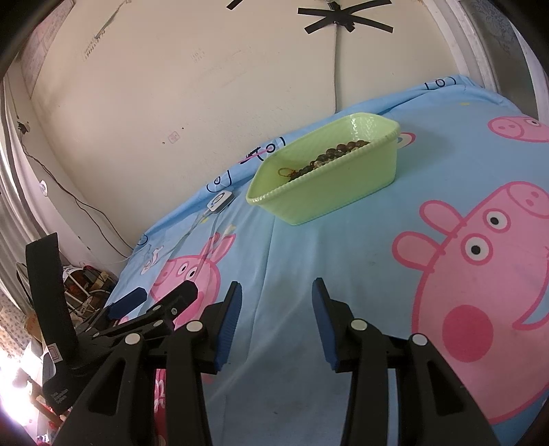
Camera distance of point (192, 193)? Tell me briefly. Estimated at 0.575 metres.
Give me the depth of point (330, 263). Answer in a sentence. It's about 0.163 metres away.
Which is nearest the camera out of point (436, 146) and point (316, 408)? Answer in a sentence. That would be point (316, 408).
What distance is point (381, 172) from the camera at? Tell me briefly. Maybe 0.174 metres.
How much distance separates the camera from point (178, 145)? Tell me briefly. Somewhere near 0.484 metres.
